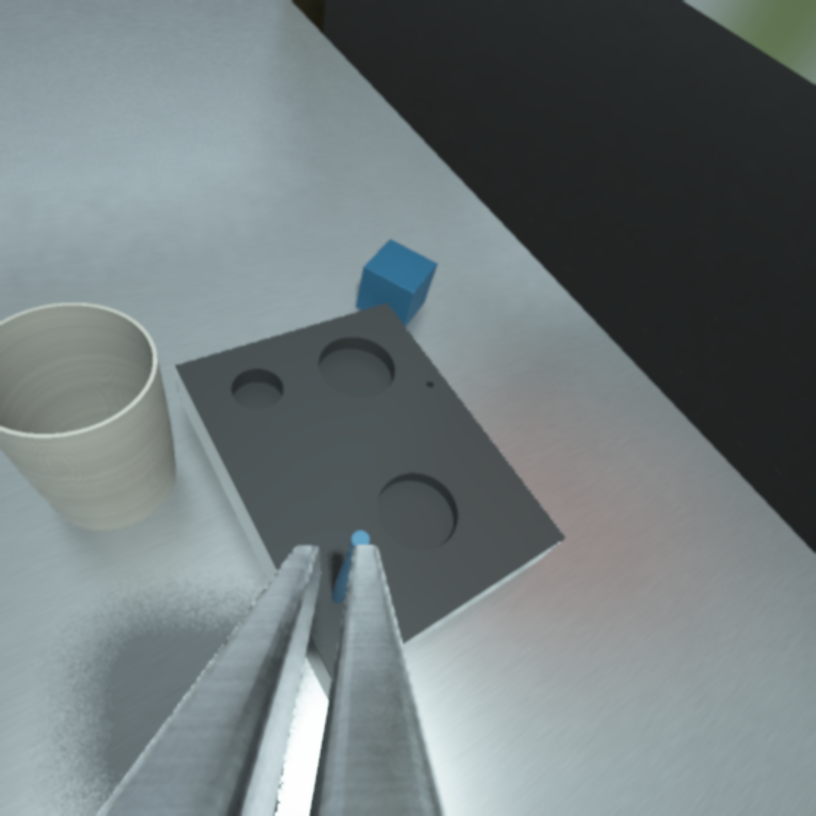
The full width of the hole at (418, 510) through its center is 4.3 centimeters.
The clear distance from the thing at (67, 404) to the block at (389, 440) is 1.4 centimeters.
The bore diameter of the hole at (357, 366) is 4.6 centimeters.
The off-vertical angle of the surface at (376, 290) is 0 degrees.
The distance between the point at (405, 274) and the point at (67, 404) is 21.7 centimeters.
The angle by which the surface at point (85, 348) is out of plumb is 1 degree.
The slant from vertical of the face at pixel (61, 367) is 2 degrees.
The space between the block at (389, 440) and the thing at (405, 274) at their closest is 1.7 centimeters.
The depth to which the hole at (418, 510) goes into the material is 0.9 centimeters.
